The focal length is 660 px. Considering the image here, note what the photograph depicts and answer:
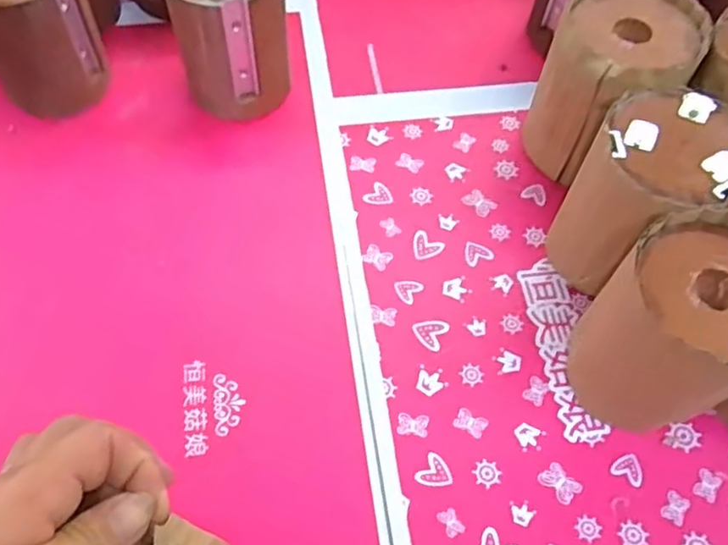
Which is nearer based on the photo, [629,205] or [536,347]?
[629,205]

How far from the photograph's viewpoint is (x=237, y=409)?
0.390 meters

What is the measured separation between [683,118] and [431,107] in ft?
0.634

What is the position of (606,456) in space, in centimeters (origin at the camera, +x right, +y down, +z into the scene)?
(14.0, 10.7, 38.6)

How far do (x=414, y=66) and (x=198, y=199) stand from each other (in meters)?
0.207

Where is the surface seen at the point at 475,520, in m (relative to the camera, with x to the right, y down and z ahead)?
(0.061, 0.137, 0.363)

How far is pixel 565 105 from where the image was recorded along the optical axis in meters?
0.440

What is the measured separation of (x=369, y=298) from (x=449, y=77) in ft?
0.701

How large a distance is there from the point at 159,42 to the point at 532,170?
31.2 cm

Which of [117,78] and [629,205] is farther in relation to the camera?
[117,78]

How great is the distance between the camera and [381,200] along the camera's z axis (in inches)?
18.60

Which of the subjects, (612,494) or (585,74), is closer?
(612,494)

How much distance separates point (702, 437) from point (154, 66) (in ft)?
1.526

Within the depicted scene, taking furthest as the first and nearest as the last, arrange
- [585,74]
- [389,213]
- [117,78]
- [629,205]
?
[117,78] > [389,213] > [585,74] > [629,205]

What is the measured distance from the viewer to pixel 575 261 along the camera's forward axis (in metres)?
0.422

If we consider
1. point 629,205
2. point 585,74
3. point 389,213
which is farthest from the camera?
point 389,213

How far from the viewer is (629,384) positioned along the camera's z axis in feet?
1.186

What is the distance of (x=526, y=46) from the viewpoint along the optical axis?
55.5 centimetres

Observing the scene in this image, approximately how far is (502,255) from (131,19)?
0.367 meters

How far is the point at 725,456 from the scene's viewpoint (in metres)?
0.388

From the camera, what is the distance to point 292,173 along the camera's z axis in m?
0.485

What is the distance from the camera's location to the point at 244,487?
1.201 feet

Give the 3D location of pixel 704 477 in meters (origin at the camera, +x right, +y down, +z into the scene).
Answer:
(0.194, 0.117, 0.382)
